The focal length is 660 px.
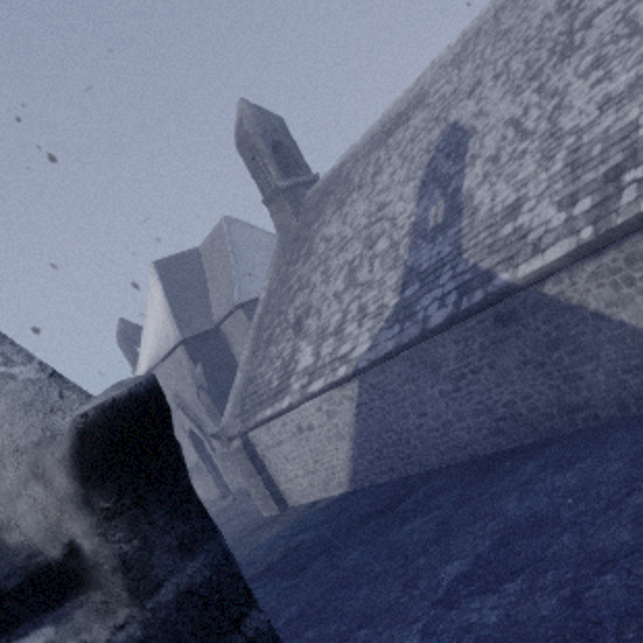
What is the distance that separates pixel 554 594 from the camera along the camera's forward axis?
609cm

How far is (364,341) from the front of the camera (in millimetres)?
15634

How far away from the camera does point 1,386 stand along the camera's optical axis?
3.02m

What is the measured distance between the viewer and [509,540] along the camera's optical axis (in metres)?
8.11

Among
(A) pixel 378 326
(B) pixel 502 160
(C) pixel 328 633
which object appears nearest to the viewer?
(C) pixel 328 633

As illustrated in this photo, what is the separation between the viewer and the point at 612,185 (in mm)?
10060

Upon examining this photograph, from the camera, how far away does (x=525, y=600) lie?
6291 mm

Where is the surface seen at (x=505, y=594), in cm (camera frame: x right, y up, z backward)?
(200, -296, -668)

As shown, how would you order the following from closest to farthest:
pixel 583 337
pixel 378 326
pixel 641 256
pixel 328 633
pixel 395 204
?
pixel 328 633 → pixel 641 256 → pixel 583 337 → pixel 378 326 → pixel 395 204

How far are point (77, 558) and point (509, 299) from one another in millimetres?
10246

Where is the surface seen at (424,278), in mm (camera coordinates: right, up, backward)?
(2256, 843, -14245)

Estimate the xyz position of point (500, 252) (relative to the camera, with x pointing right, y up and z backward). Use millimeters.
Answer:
(3306, 1213, -12042)

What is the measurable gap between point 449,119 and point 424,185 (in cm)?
181

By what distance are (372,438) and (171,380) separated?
1892cm

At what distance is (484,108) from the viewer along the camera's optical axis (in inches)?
595

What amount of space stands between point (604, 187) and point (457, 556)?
6.06 metres

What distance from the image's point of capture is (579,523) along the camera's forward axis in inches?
292

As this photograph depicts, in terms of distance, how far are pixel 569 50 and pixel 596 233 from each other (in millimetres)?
4899

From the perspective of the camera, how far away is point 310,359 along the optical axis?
18.2m

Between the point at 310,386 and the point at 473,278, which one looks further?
the point at 310,386

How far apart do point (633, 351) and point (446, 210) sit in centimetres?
574

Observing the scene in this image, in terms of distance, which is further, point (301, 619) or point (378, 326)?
point (378, 326)

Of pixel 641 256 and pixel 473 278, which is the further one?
pixel 473 278
